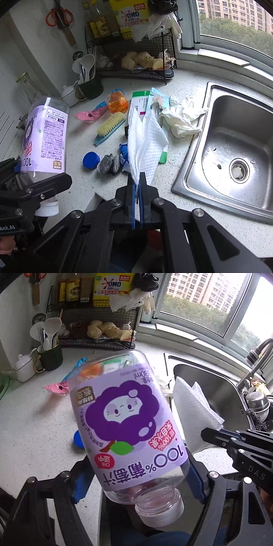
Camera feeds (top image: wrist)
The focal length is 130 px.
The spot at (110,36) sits 424 mm from the camera.
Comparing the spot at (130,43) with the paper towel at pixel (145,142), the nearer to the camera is the paper towel at pixel (145,142).
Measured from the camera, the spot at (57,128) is 122 mm away.
